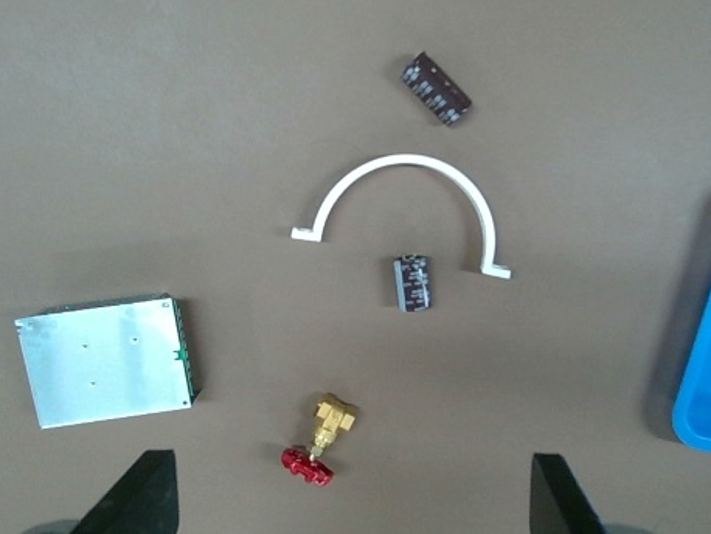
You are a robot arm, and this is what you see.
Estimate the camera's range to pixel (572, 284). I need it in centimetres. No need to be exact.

Roughly 56 cm.

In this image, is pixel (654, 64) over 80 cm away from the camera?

no

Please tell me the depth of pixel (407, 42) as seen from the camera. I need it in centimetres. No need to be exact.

About 52 cm.

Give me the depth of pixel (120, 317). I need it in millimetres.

About 518 mm from the camera.

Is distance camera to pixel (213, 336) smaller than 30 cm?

no

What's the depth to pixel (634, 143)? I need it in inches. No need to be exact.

Estimated at 21 in.

